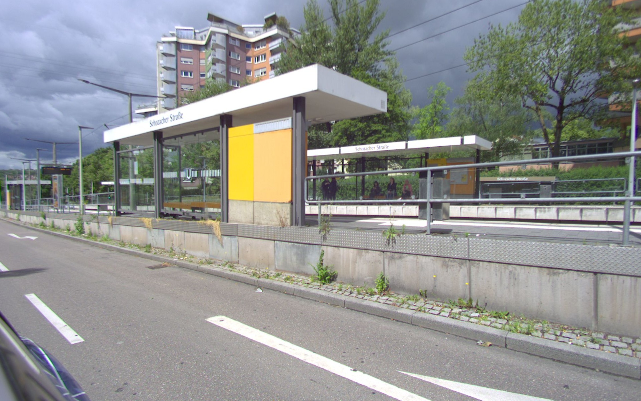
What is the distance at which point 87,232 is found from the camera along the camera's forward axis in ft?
47.9

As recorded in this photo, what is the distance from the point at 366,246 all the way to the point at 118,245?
951 cm

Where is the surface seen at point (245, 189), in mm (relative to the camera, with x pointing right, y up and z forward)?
(-1470, 196, 7044)

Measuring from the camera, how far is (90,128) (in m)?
15.8

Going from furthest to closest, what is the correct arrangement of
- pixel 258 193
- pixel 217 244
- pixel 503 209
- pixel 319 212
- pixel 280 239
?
pixel 503 209 > pixel 217 244 > pixel 258 193 > pixel 280 239 > pixel 319 212

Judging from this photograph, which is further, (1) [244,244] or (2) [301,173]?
(1) [244,244]

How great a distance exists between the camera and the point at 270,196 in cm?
653

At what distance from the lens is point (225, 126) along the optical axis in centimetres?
755

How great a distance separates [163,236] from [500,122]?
35.1 m

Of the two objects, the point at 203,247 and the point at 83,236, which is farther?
the point at 83,236

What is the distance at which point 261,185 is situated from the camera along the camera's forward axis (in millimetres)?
6709

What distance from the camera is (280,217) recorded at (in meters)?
6.31

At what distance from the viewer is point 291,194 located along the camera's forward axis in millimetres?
6175

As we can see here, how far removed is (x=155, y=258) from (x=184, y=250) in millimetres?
728

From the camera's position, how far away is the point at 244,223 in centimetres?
710

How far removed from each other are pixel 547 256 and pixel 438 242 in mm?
1167

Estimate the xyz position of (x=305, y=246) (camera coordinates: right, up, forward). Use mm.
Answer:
(-174, -809, 5860)

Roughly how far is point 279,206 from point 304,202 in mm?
587

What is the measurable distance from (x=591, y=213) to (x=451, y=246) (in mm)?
8866

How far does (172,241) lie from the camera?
9.15 meters

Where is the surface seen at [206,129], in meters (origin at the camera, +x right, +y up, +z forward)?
(-3.08, 1.92, 9.39)

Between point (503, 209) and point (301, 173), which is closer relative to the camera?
point (301, 173)

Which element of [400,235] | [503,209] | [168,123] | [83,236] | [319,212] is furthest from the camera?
[83,236]
